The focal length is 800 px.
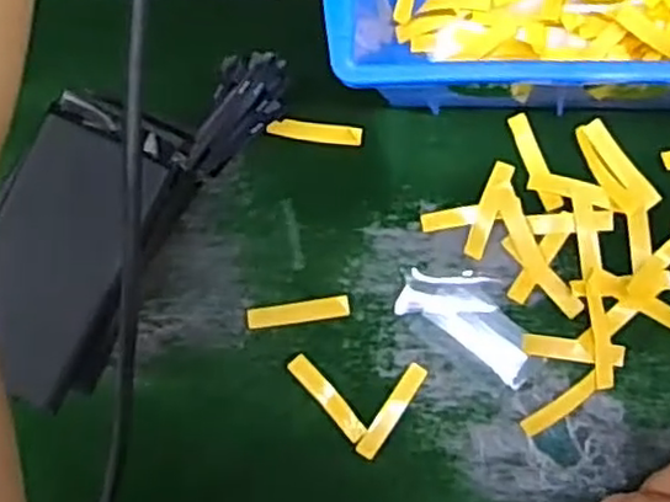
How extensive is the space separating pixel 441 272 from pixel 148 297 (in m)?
0.12

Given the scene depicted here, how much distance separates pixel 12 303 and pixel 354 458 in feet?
0.42

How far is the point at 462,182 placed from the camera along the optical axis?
306mm

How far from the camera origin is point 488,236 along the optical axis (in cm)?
29.8

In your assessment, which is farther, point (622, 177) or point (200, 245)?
point (200, 245)

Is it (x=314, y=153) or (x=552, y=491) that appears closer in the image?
(x=552, y=491)

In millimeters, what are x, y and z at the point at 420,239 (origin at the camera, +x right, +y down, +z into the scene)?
(34, -4, 307)

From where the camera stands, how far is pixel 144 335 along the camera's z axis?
1.077ft

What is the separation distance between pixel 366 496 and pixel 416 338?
62 mm

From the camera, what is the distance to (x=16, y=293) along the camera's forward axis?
0.27 meters

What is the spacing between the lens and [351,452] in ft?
0.99

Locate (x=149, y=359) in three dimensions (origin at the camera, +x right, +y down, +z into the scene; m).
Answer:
(-0.070, 0.043, 0.325)

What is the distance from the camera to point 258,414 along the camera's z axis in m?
0.31

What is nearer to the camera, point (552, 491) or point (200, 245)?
point (552, 491)

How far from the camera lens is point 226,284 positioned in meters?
0.32

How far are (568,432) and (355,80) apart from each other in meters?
0.15

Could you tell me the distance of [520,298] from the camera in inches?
11.52

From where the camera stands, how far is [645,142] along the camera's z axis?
0.942 ft

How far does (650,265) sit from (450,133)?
91 millimetres

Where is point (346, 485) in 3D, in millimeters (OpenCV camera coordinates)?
(5, 88, 302)

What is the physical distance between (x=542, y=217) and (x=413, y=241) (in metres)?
0.05
